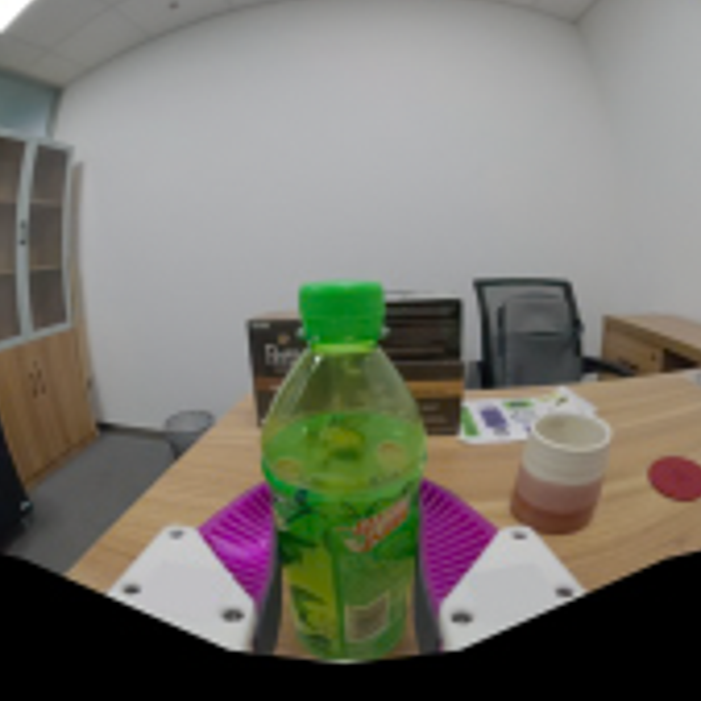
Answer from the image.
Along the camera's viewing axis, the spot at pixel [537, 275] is 1.5 metres out.
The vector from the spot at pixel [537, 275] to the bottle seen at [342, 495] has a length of 1.7 metres.
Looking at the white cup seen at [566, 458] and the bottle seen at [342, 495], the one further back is the white cup.
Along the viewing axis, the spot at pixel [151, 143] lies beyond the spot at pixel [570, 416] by 1.3 metres.
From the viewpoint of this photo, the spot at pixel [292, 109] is 1.5 metres away.
